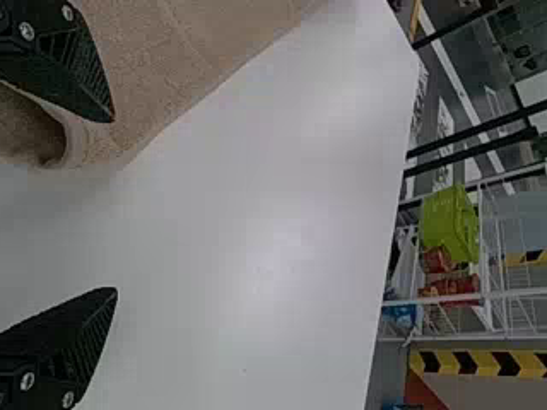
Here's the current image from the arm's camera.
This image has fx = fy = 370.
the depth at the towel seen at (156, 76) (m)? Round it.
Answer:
0.30 metres or so.
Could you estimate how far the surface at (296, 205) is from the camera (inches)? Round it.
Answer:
About 17 inches from the camera.
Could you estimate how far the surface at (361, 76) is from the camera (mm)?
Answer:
Roughly 662 millimetres.
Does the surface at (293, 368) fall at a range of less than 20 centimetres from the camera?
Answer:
No.
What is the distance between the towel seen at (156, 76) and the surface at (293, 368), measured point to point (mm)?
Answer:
288 millimetres or so.
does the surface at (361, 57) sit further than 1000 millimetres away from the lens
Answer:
No.
